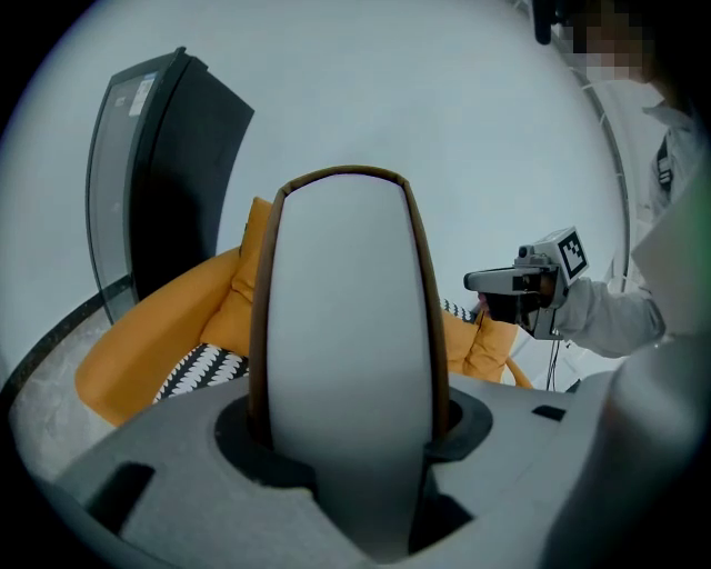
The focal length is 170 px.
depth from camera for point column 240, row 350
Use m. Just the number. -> 0.375
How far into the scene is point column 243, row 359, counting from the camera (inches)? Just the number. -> 15.0
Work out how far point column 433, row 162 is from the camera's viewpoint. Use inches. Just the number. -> 20.3
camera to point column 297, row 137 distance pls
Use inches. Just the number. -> 18.5
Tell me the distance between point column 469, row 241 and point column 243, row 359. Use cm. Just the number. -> 93.8
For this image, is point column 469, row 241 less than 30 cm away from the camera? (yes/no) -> no
